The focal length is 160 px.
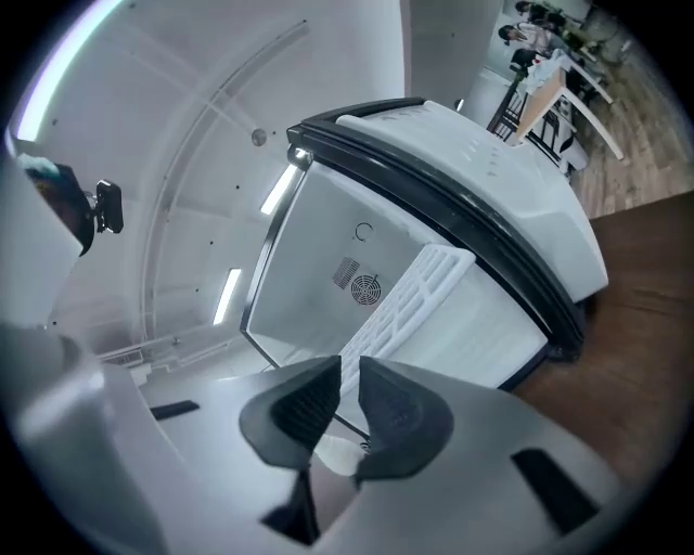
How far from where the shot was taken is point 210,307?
3.150 metres

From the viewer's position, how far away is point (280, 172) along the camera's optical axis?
2.624 meters

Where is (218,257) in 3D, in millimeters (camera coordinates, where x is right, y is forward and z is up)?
(-2597, 2699, 415)

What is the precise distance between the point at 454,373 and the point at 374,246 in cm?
34.2

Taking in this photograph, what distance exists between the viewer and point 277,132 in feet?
6.425

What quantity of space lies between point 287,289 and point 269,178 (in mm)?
3162

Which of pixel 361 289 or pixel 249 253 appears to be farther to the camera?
pixel 249 253

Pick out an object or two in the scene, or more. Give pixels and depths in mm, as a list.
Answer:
- round fan grille (368, 289): 432 mm

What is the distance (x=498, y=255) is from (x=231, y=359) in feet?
15.705

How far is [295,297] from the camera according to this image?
1.398 ft

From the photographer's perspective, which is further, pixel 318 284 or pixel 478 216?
pixel 318 284

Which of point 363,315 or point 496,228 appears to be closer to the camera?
point 496,228

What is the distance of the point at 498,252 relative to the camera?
11.7 centimetres

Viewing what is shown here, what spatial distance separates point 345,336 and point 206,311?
4304 millimetres

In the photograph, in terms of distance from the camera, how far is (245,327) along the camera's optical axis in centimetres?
34.1

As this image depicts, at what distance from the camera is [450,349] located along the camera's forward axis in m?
0.332

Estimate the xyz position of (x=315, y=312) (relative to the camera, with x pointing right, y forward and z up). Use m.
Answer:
(-0.114, 0.514, -0.111)

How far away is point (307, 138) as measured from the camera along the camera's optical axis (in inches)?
6.03
